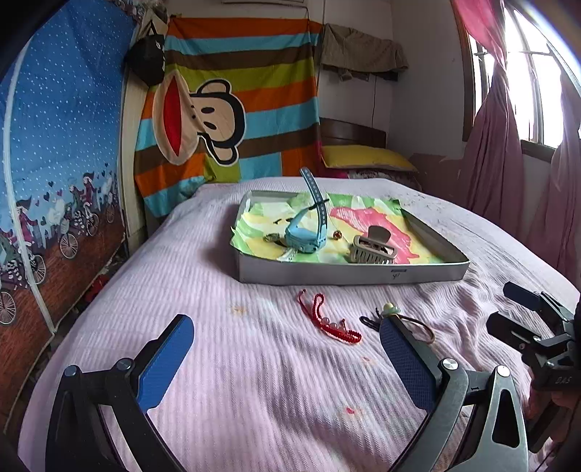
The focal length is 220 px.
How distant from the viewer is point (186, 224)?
0.992 ft

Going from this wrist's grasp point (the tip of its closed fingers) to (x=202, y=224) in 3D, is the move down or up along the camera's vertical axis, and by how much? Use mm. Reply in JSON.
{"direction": "up", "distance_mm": 76}

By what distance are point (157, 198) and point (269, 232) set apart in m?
1.175

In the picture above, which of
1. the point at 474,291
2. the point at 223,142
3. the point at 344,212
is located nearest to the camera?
the point at 474,291

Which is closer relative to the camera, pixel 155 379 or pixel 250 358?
pixel 155 379

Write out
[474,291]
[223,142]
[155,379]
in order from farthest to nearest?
[223,142]
[474,291]
[155,379]

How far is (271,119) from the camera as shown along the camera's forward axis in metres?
1.400

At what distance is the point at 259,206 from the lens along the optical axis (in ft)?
1.376

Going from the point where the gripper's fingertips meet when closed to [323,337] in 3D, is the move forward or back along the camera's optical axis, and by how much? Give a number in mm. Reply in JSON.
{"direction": "forward", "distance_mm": 46}

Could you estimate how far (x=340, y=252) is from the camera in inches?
12.30

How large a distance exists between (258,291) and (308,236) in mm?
114

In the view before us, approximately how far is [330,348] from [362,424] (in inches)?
2.71

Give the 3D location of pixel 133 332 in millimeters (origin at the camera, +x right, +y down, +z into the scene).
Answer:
(-112, 57, 126)

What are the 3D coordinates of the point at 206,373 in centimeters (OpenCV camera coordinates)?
(-5.0, 7.5, 11.9)

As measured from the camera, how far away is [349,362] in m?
0.147

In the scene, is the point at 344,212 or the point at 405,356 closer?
the point at 405,356

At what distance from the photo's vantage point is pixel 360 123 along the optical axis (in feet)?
5.296

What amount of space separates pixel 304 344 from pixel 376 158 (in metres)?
1.418

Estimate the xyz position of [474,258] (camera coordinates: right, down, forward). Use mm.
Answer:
(347, 10, 306)

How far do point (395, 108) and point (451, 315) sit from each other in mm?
2056

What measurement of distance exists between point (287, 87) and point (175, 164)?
100.0 centimetres

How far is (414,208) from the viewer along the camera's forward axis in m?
0.514

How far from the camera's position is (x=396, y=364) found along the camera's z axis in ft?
0.279

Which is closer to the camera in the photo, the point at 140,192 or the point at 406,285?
the point at 406,285

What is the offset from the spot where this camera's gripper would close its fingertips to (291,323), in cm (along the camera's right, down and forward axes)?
(0.4, 2.6, 5.6)

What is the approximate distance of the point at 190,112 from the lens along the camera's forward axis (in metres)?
1.128

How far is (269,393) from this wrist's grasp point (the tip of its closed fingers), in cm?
5.5
